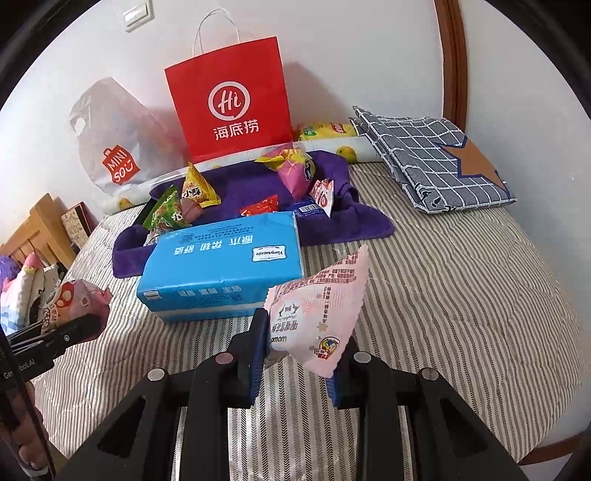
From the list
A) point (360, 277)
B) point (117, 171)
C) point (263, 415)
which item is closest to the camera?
point (360, 277)

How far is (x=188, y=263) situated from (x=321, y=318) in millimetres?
144

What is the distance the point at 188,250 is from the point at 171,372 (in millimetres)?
118

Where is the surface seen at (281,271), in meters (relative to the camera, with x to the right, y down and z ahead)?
(-0.008, 0.010, 0.169)

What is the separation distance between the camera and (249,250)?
0.605ft

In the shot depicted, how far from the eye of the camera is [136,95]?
37.9cm

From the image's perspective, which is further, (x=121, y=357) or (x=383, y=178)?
(x=383, y=178)

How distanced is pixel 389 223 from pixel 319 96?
15.87 inches

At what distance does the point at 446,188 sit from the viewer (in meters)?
0.277

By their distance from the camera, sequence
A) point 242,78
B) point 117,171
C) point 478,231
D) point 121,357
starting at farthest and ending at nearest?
point 117,171 → point 242,78 → point 478,231 → point 121,357

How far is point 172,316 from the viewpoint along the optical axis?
20.0cm

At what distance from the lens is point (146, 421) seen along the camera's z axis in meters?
0.042

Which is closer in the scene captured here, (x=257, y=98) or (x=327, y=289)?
(x=327, y=289)

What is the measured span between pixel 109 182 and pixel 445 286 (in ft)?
2.191

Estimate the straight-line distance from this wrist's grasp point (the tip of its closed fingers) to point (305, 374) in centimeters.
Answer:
6.6

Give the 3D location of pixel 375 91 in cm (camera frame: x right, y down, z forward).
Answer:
(21.5, -42.4, 43.8)

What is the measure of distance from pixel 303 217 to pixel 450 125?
46.6 centimetres

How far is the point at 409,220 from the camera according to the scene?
0.276 metres

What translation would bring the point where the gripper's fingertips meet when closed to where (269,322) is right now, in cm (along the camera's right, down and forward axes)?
(-1.2, -0.6, -2.5)

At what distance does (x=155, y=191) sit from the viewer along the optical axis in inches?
14.80

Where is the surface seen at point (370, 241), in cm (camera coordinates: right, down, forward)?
(9.3, -1.9, 25.8)

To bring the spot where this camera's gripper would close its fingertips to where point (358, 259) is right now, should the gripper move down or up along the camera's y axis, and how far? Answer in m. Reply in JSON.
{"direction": "up", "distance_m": 0.036}

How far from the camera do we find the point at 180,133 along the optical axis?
449 mm

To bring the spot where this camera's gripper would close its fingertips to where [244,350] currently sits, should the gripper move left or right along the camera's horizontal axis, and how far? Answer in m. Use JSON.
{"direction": "left", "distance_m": 0.020}

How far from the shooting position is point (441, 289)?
197 mm

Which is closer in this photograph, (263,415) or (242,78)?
(263,415)

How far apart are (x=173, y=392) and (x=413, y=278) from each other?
0.226 metres
